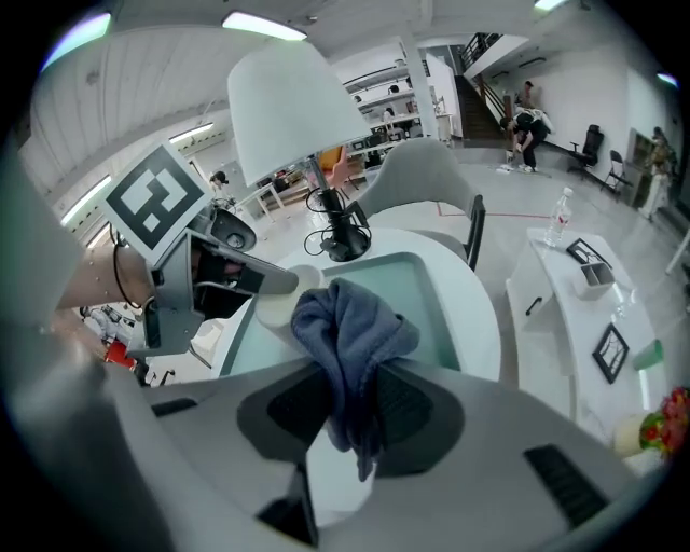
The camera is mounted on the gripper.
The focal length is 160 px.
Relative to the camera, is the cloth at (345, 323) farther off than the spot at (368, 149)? no
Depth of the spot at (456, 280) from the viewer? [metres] 0.205m
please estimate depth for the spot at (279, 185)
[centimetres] 350.1cm
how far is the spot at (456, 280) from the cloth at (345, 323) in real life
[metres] 0.187m
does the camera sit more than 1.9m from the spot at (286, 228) yes
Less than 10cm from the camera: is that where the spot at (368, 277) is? no
